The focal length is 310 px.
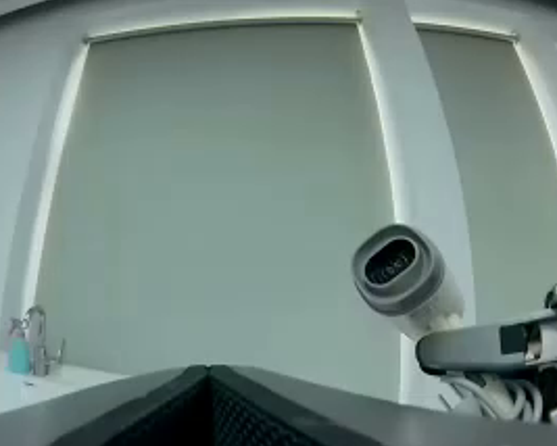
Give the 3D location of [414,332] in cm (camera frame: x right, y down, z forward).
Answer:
(11.3, 8.9, 25.3)

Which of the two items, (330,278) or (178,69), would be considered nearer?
(330,278)

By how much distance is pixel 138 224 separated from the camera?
1.224 meters

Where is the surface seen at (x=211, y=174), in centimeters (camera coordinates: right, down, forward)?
(-28.0, -21.0, 130.8)

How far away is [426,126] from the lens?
1341mm

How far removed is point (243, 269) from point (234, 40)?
118.9 centimetres

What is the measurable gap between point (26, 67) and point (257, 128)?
1.294 m

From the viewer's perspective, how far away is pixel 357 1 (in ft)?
4.805

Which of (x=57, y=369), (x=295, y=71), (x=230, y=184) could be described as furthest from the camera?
(x=295, y=71)

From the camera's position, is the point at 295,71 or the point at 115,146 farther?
the point at 295,71

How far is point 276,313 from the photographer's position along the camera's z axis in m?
1.187

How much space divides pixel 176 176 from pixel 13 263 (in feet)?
2.624

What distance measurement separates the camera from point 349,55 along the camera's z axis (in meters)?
1.536

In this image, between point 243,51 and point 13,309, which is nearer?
point 13,309

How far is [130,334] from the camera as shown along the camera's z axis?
3.638 ft

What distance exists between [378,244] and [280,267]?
99.7cm

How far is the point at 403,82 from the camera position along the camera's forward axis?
1391 mm

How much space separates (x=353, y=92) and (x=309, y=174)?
1.622ft

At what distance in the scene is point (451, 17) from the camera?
1.524 m

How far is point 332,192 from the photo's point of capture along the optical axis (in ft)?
4.366

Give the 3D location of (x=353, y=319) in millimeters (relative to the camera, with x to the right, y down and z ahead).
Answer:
(295, 370, 1208)

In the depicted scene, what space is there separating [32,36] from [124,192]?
3.875 feet

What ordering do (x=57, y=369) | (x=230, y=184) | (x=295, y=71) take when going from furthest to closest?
(x=295, y=71) > (x=230, y=184) > (x=57, y=369)
